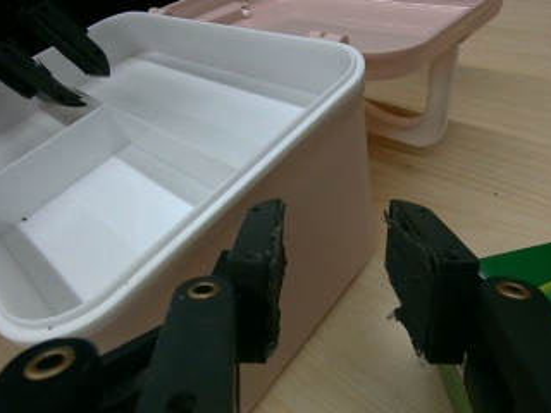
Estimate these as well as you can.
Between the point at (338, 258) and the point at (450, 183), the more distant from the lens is the point at (450, 183).
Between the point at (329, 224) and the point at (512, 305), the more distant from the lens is the point at (329, 224).
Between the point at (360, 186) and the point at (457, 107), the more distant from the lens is the point at (457, 107).
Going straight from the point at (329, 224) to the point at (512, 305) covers 4.5 inches.
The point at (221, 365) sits 2.1 inches from the camera.
